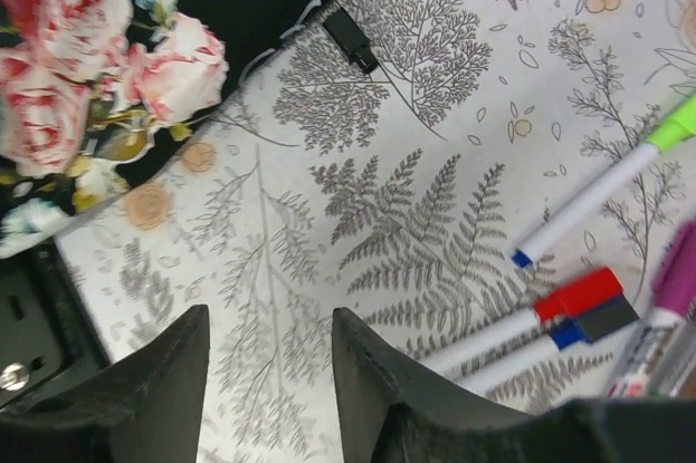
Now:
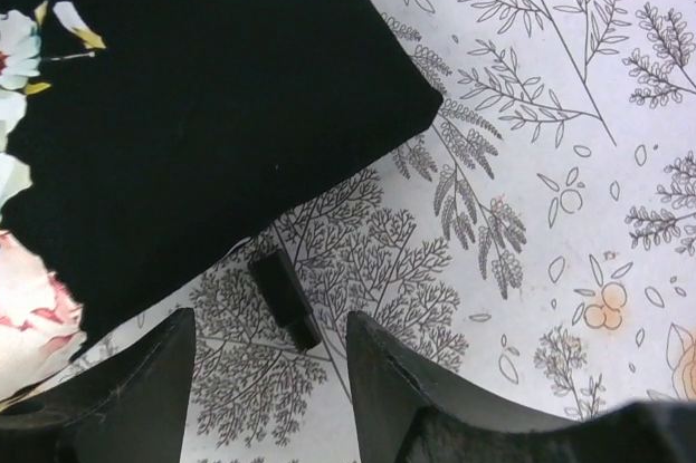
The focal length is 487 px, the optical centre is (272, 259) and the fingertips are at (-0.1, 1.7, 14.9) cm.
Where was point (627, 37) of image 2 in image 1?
out of view
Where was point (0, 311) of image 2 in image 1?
[180, 54]
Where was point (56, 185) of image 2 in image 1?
out of view
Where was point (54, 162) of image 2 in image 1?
out of view
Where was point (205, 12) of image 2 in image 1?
out of view
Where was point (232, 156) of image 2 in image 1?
out of view
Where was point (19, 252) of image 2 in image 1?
[186, 20]
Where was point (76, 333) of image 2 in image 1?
[222, 62]
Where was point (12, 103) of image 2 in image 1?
out of view
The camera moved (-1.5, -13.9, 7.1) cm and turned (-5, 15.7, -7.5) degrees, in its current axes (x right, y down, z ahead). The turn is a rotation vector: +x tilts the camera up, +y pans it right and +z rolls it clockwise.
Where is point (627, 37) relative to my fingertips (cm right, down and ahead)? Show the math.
In image 1: out of view, so can't triangulate
Depth by eye ≈ 16.6 cm
Right of the camera ≈ 12.3 cm
Down from the camera ≈ -7.7 cm
From the fingertips = (right, down, depth) - fingertips = (12.3, -7.7, 16.6) - (-0.1, 1.7, 14.9) = (12.4, -9.4, 1.7) cm
Is that point where the fingertips would close? no
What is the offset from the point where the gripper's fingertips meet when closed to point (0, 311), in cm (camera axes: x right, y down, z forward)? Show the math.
In image 1: (180, 54)
Lens distortion: small
With the camera's turn undone = (180, 54) rotated by (5, -15.7, 7.5) degrees = (59, -41)
Shift in y = -41 - 311 = -352 px
Pixels from centre = -41 - 259 = -300 px
Depth = (focal length × move down - pixels from centre × move ahead) / shift = (487 × (-13.9) - (-300) × 7.1) / (-352) = (-6769.3 - (-2130)) / (-352) = -4639.3 / (-352) = 13.2 cm
Right of the camera = (x - centre x) × depth / focal length = (0 - 272) × 13.2 / 487 = -7.4 cm
Down from the camera = (y - centre y) × depth / focal length = (311 - 259) × 13.2 / 487 = 1.4 cm
From the fingertips = (right, down, depth) - fingertips = (-7.4, 1.4, 13.2) - (-0.1, 1.7, 14.9) = (-7.3, -0.3, -1.7) cm
Is that point where the fingertips would close? no
